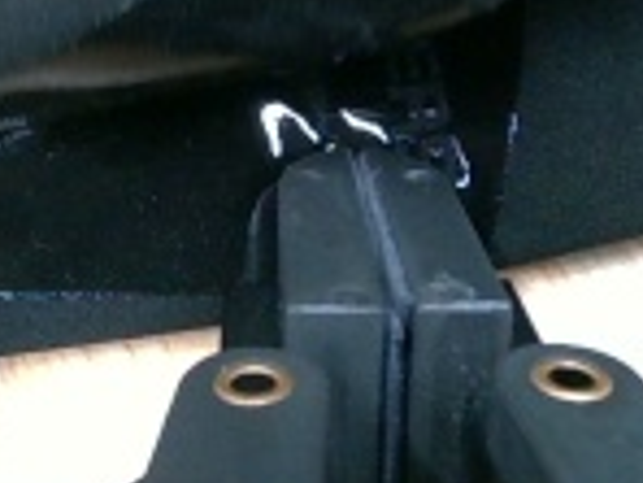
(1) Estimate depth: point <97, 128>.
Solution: 10.1 cm
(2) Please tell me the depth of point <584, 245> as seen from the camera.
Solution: 10.6 cm
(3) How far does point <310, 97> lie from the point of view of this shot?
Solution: 10.4 cm
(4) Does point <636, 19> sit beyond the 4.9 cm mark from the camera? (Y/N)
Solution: Y
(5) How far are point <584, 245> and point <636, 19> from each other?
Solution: 3.5 cm
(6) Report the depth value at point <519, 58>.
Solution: 11.3 cm
